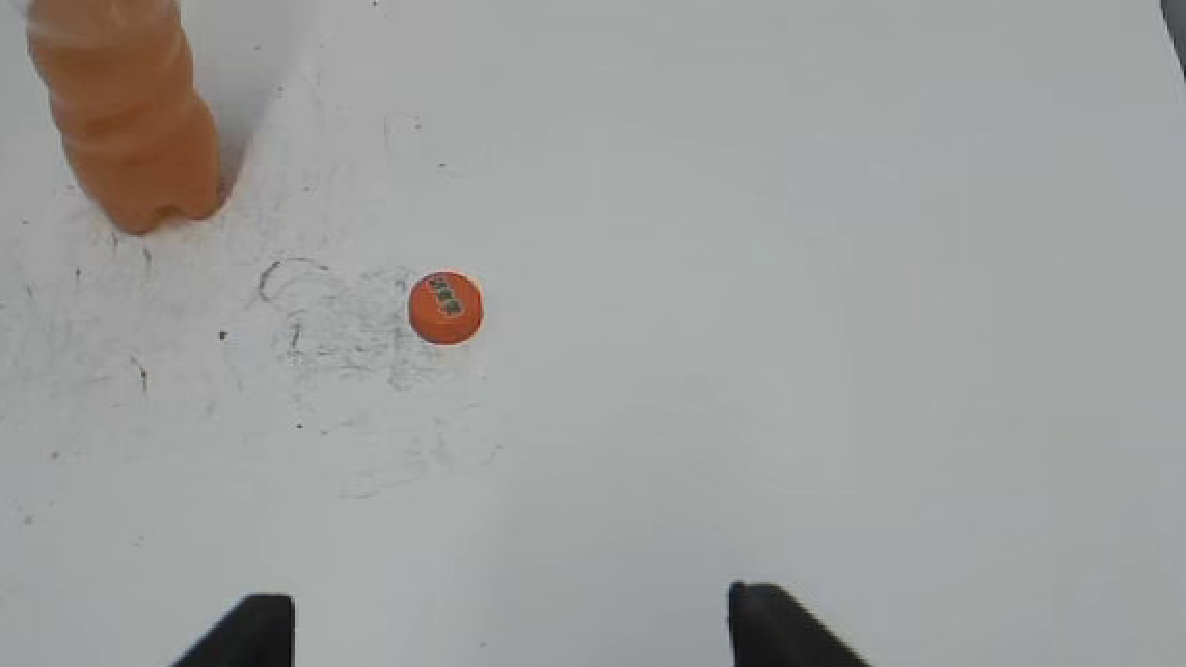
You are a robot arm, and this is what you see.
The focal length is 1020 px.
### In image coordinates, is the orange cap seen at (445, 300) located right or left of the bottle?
Right.

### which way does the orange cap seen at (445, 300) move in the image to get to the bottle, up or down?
Up.

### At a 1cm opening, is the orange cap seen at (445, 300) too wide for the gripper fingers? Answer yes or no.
Yes.

